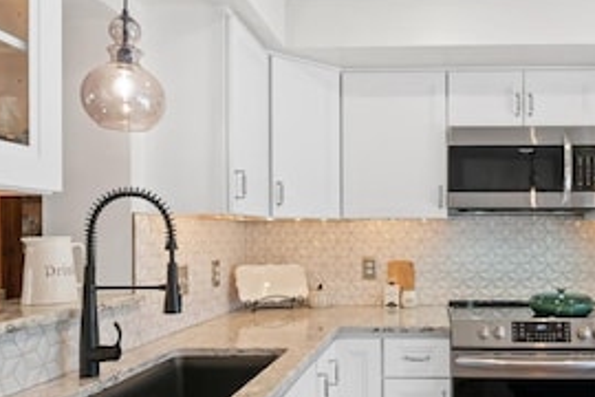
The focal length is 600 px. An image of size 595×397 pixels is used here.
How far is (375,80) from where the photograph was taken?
10.4ft

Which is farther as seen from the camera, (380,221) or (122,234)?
(380,221)

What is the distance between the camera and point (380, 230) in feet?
11.2

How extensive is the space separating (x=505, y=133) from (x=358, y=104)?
78cm

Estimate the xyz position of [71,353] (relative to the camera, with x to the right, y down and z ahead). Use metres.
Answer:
(-0.66, 0.48, 1.99)

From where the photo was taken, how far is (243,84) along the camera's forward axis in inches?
108

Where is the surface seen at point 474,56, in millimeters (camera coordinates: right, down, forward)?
(886, -700, 2881)

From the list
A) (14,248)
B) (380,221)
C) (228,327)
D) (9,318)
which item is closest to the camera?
(9,318)

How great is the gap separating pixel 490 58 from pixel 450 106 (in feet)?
1.03

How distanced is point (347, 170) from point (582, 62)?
1.33 metres

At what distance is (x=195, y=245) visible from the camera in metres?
2.94

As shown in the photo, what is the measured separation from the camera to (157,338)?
250cm

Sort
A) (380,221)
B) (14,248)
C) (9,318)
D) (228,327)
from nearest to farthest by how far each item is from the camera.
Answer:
(9,318)
(14,248)
(228,327)
(380,221)

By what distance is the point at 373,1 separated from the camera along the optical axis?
2.87 metres

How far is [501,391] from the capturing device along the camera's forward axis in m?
2.55

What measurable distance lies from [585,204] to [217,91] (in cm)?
181

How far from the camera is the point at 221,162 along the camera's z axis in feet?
8.46

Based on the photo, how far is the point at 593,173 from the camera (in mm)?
2793

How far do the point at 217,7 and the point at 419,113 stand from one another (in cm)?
111

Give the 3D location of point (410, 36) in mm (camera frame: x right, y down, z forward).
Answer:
(552, -758, 2813)

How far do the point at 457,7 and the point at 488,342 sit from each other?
5.12 ft

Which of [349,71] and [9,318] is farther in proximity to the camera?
[349,71]

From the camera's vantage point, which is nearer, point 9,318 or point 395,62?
point 9,318
